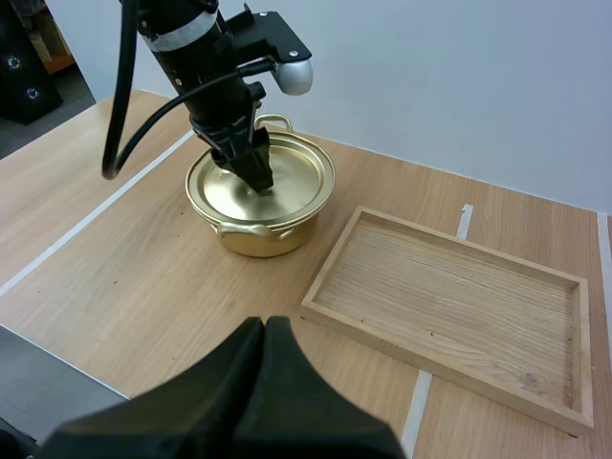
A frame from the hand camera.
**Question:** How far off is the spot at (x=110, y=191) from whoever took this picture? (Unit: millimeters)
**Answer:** About 515 millimeters from the camera.

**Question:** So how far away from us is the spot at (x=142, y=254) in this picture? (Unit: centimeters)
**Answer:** I'd estimate 44.1 centimeters.

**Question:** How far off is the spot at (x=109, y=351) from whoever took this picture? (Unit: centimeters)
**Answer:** Roughly 36.0 centimeters from the viewpoint.

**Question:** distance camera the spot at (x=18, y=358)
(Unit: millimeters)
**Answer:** Maybe 1044 millimeters.

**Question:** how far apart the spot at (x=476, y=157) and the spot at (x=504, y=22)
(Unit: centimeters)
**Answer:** The distance is about 17.1 centimeters.

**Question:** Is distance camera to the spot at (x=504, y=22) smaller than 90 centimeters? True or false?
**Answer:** True.

